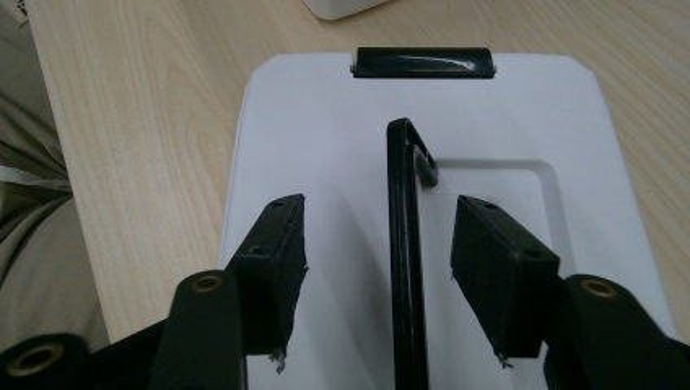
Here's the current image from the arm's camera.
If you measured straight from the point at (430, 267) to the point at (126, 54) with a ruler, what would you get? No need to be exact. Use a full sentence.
A straight line from the point at (430, 267) to the point at (126, 54) would be 0.22 m long.

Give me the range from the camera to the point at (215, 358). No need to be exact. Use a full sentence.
The point at (215, 358) lies at roughly 0.05 m from the camera.

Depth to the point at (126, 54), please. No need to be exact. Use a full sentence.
The point at (126, 54) is at a depth of 0.21 m.

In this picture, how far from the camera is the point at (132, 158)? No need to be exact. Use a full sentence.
The z-distance from the camera to the point at (132, 158) is 0.19 m.

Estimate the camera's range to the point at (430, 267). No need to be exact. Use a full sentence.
The point at (430, 267) appears at a camera distance of 0.14 m.

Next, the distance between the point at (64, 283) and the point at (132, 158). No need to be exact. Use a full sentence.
Between the point at (64, 283) and the point at (132, 158), the distance is 0.13 m.

